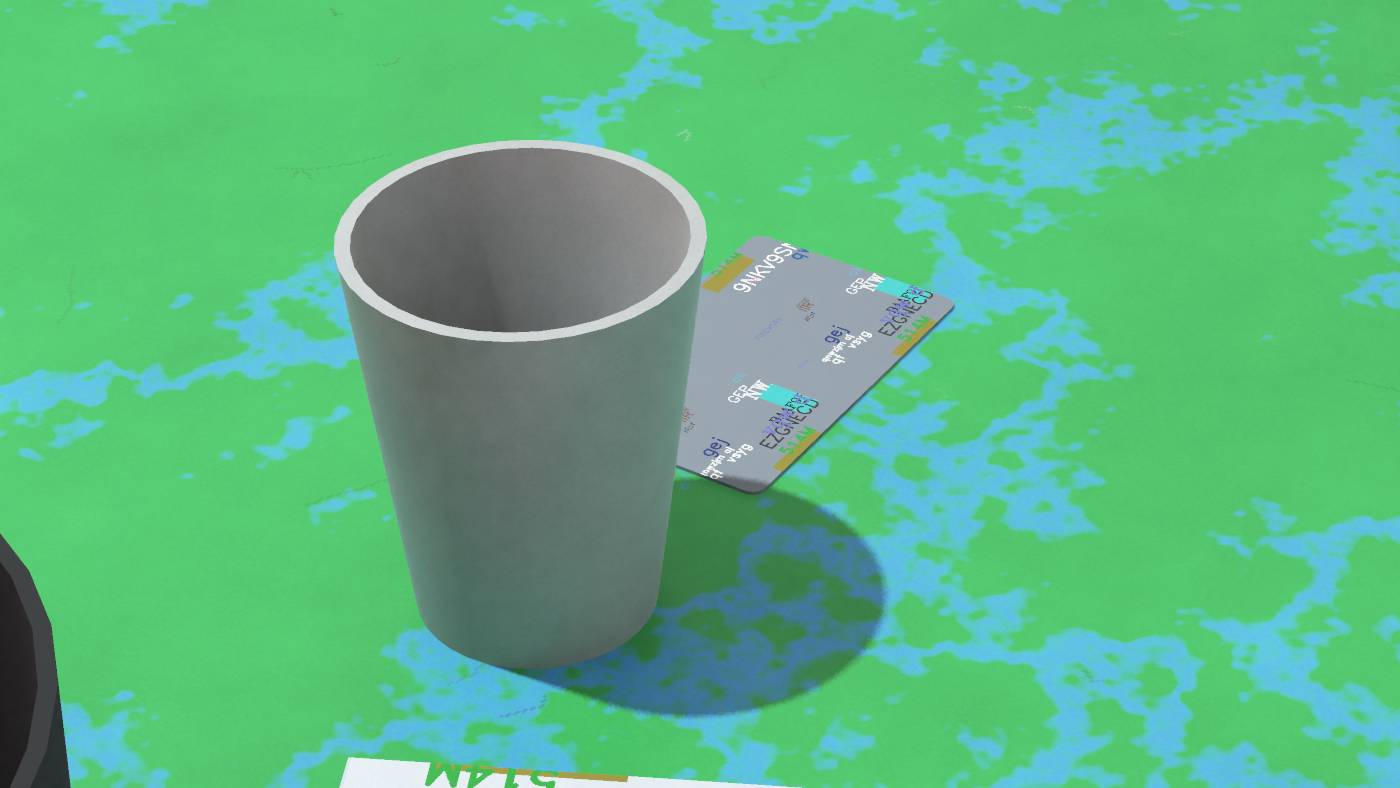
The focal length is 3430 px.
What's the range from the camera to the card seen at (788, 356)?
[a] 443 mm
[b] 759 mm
b
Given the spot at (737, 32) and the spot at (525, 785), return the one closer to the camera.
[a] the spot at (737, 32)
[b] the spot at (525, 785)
b
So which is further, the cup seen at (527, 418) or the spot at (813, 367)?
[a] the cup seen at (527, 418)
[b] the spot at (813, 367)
b
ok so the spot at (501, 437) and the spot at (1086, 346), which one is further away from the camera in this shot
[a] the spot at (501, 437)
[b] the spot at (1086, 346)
b
